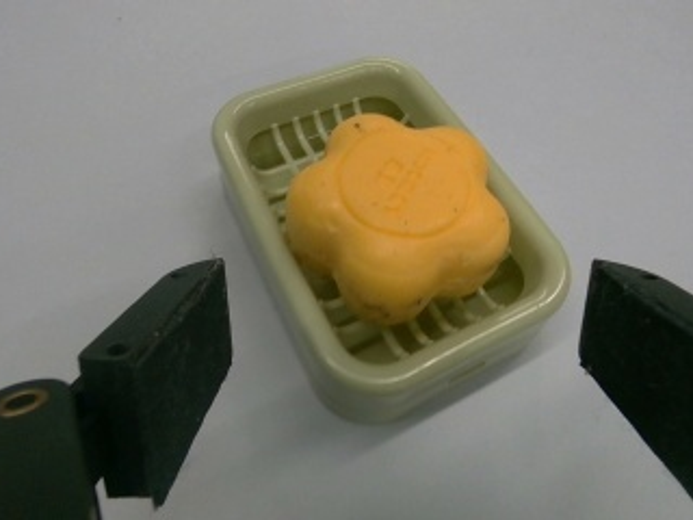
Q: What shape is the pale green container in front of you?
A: A rectangle with rounded corners
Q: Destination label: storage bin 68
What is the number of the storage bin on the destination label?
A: Bin 68
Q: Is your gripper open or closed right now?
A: My gripper is open.
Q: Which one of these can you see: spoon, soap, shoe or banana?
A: Soap
Q: Planning a pinch grasp on the orange flower-shaped soap at [399, 211]: how wide is it? Round it. Tell me briefly.
A: Best guess: 6 centimetres.
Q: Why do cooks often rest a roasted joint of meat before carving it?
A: Resting helps the meat keep its juices when it is cut.
Q: Distance, the soap dish at [535, 293] to the orange flower-shaped soap at [399, 211]? Round it. Tell me briefly.
A: Around 5 centimetres.
